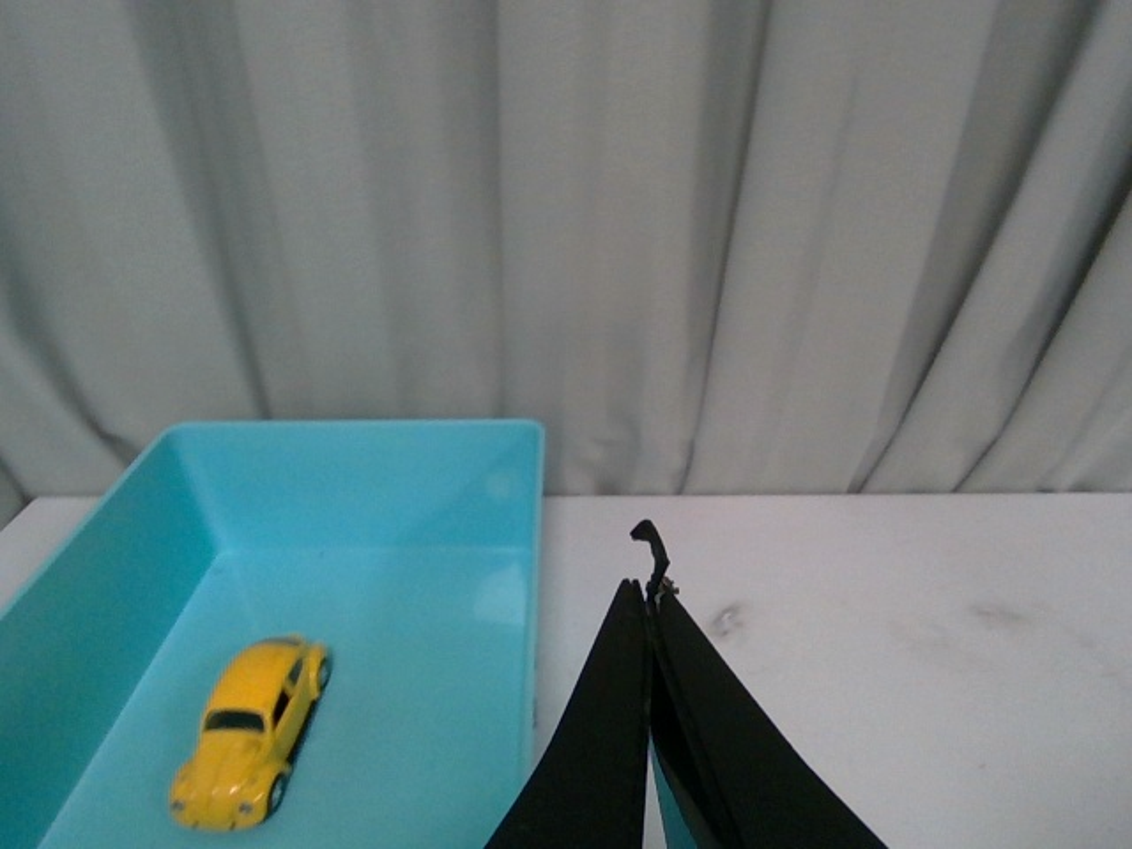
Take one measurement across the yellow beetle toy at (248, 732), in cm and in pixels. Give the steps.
Physical size ≈ 4.6 cm
Opposite edges: (204, 713), (293, 753)
Apparent size = √((293 − 204)² + (753 − 713)²) = 98 px
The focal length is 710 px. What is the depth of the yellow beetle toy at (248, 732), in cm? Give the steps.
Distance from the camera = focal length × physical size / apparent size = 710 × 4.6 / 98 = 33.3 cm
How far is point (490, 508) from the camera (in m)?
0.477
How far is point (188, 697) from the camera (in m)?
0.395
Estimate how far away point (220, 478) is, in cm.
46.6
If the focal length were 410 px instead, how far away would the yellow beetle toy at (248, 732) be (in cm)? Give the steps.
Distance from the camera = focal length × physical size / apparent size = 410 × 4.6 / 98 = 19.2 cm
